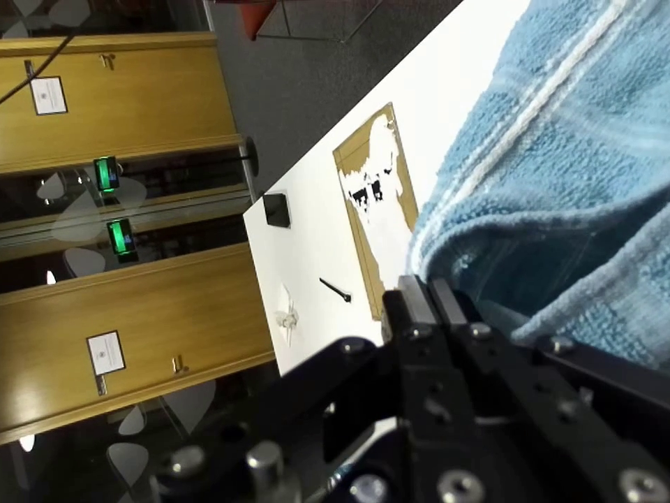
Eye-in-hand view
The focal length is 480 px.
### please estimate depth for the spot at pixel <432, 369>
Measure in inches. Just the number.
4.1

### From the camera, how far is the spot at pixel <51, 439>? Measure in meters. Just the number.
3.287

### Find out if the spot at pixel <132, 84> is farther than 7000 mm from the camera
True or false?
false

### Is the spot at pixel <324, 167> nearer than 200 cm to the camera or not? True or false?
true

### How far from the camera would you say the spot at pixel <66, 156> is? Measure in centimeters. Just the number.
345.9

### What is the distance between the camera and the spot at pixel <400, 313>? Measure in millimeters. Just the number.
138

